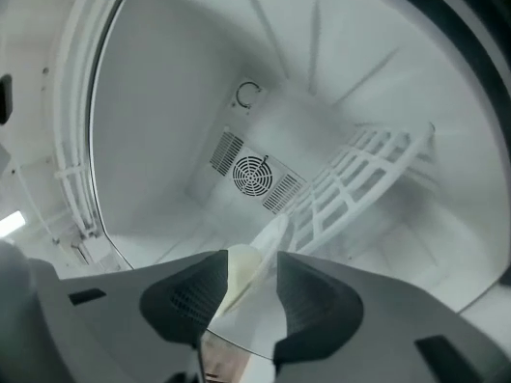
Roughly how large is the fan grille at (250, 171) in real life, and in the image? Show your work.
True size ≈ 8.1 cm
Edge pixels: (247, 156), (257, 196)
Size in pixels = √((257 - 247)² + (196 - 156)²) = 41 px
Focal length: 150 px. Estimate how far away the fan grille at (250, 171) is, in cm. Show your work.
Distance = focal length · true size / size in pixels = 150 · 8.1 / 41 = 29.6 cm
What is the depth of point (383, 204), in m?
0.211
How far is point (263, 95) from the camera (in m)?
0.227
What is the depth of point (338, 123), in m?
0.196
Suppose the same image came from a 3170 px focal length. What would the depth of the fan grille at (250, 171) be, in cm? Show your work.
Distance = focal length · true size / size in pixels = 3170 · 8.1 / 41 = 626.3 cm
